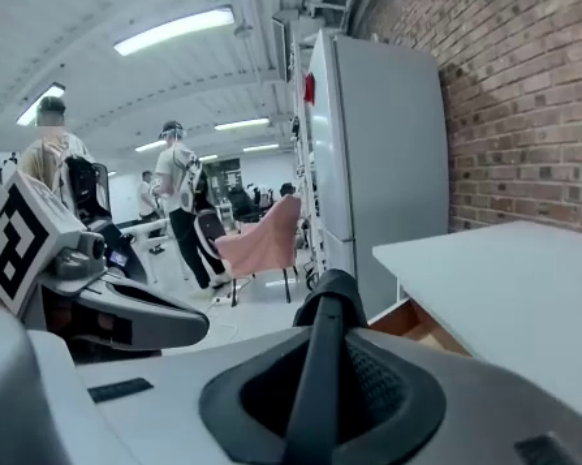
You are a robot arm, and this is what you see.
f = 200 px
> Find the depth of the pink-draped chair at (261, 237). I need it in meters. Just the number.
1.51
> Give me the range from the camera to the spot at (376, 239). I need it in meters. Just the number.
0.74
> How far back from the lens is the spot at (280, 107) (meters)? Just the number.
3.59
> What's the camera depth reading for the spot at (235, 141) (meters)? Just the number.
3.90
